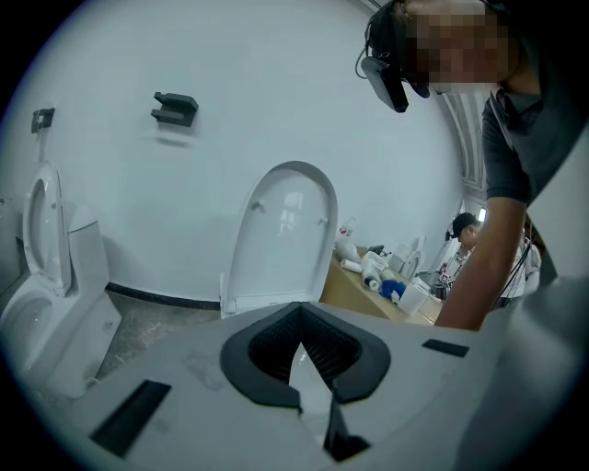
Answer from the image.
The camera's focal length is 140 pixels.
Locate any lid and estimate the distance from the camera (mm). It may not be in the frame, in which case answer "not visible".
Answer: (280, 234), 456 millimeters
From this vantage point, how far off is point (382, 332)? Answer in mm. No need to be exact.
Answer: 52 millimeters.
